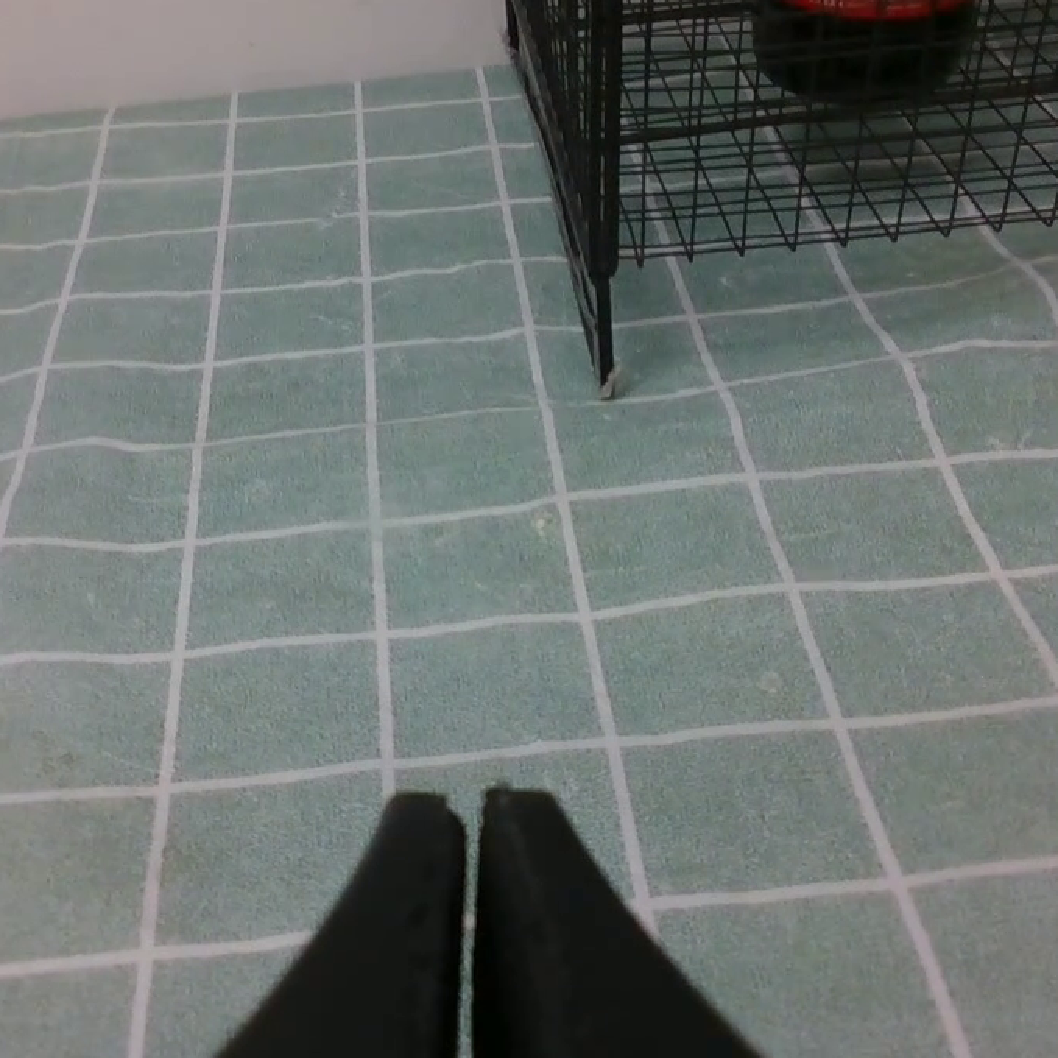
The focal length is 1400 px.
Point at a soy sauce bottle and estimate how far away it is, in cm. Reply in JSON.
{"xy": [865, 25], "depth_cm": 41.3}
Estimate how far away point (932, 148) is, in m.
0.477
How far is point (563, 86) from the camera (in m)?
0.412
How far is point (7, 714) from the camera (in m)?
0.311
